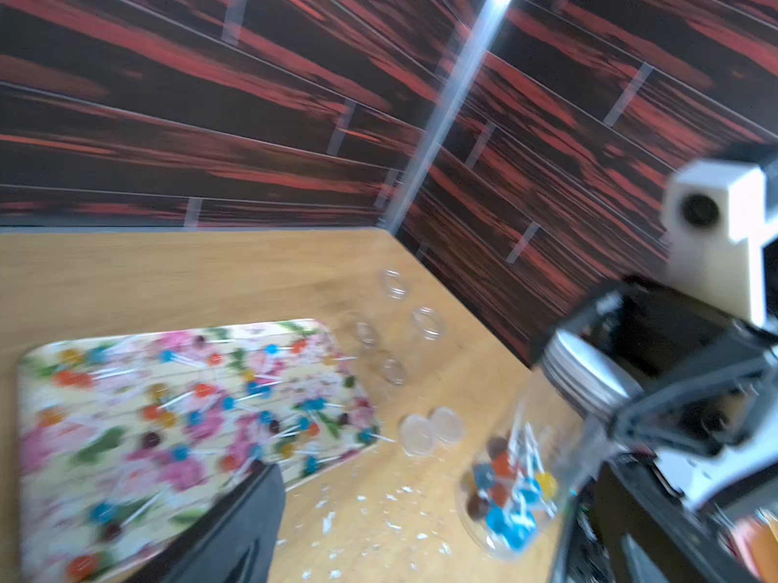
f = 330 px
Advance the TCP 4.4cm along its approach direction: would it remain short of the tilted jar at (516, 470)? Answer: yes
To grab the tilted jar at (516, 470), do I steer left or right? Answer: Easy: right.
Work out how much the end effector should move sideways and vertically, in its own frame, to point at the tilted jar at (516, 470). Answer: Move 4.7cm right and 8.1cm down.
